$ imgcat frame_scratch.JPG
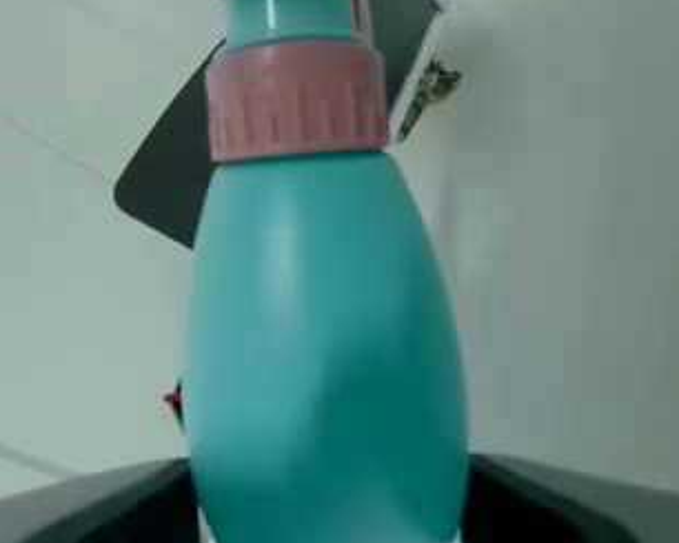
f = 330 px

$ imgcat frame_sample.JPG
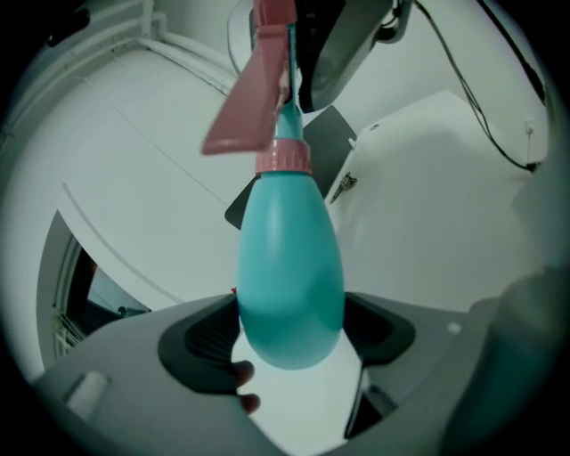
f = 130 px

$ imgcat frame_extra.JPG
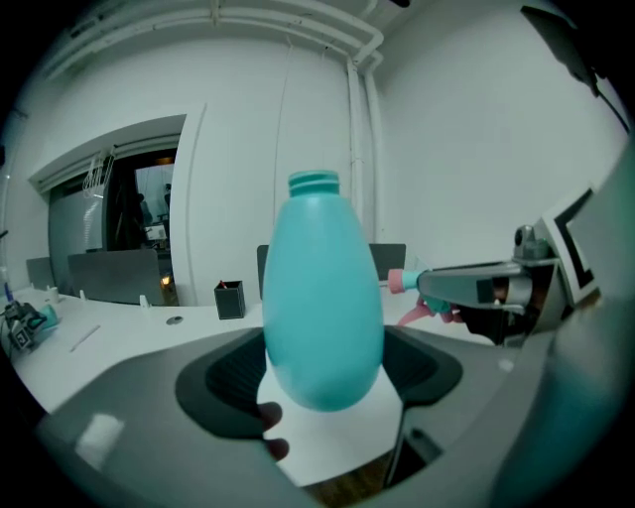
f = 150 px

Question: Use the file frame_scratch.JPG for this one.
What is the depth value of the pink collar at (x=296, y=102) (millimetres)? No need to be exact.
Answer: 52

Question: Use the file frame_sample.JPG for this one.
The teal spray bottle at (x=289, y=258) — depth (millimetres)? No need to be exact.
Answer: 56

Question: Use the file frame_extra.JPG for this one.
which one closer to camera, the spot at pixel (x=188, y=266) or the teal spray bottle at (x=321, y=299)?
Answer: teal spray bottle at (x=321, y=299)

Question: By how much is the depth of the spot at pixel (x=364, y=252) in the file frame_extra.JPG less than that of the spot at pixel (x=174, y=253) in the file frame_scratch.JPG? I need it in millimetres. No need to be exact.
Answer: 462

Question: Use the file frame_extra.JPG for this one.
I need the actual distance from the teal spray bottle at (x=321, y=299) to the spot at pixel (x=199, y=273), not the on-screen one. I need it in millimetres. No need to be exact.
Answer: 881

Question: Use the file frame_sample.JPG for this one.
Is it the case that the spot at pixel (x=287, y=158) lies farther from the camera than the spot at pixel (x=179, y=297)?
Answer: No.

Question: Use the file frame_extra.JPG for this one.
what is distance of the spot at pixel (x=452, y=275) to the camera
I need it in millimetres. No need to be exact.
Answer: 106

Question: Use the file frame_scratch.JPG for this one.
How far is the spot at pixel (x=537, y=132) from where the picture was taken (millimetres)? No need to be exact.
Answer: 264

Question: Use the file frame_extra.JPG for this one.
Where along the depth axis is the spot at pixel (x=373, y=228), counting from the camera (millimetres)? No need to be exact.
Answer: 1041

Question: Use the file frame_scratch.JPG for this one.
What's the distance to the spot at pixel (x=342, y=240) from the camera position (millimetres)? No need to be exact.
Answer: 55

